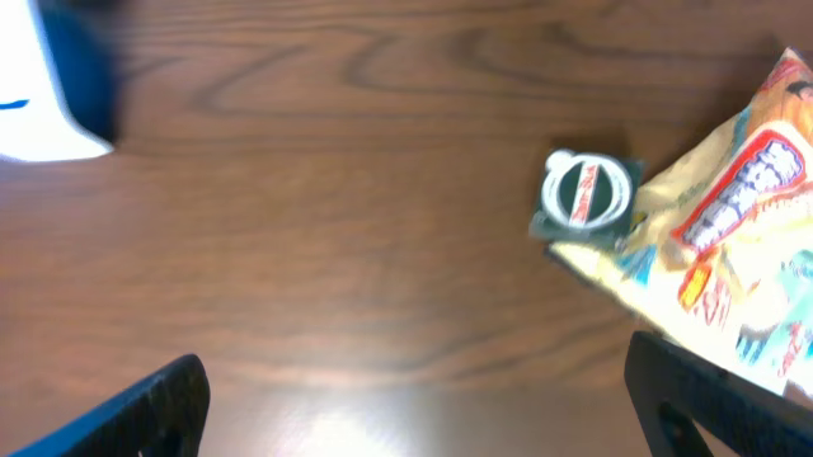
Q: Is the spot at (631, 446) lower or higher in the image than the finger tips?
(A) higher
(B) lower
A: B
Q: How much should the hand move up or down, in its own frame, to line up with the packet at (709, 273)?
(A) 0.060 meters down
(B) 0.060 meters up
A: A
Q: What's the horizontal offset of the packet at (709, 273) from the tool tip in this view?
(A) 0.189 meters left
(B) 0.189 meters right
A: B
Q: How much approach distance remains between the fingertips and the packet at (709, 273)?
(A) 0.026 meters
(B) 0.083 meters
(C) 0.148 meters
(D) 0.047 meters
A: C
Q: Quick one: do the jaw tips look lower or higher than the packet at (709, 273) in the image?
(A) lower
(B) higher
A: A
